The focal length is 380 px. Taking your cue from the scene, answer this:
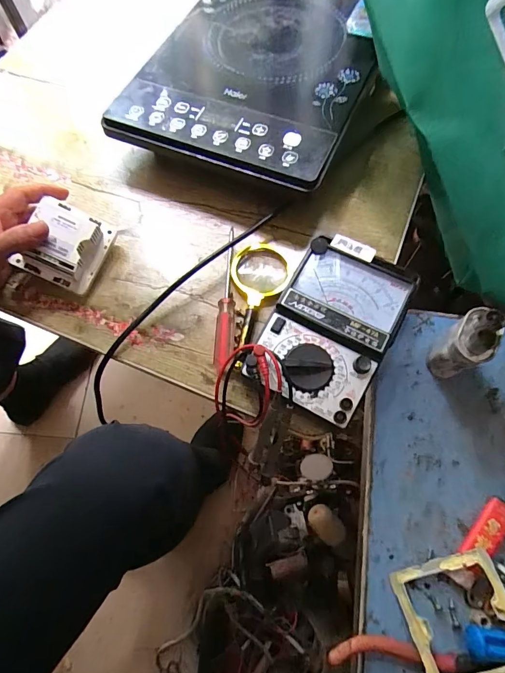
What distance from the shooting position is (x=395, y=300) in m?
0.378

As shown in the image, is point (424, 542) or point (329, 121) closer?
point (424, 542)

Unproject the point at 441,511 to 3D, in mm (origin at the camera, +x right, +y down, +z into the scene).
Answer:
(171, 159, 358)

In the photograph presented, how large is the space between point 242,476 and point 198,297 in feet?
1.594

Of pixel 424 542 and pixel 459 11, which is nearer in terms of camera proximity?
pixel 424 542

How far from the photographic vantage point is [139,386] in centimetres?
86.6

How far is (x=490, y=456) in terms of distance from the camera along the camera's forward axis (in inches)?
14.67

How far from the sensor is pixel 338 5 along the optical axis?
0.520 metres

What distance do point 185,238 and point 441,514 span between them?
15.37 inches

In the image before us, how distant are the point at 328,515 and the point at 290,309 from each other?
36.1 cm

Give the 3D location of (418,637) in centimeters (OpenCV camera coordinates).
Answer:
(13.2, 24.1, 31.6)

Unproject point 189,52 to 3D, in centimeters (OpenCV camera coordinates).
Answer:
(-8.4, -37.2, 49.4)

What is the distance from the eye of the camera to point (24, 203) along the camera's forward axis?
413mm

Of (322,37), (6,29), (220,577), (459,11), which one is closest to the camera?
(459,11)

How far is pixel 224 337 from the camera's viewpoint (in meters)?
0.403

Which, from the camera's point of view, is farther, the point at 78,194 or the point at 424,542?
the point at 78,194

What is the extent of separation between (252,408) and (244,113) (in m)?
0.339

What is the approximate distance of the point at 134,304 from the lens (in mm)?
425

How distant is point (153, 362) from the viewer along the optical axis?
39.8 cm

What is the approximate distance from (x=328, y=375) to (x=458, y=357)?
11.8cm

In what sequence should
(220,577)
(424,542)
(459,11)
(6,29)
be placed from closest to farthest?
(424,542), (459,11), (220,577), (6,29)

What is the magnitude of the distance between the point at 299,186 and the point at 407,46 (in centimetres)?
17.4

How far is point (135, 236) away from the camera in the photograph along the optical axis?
18.17 inches
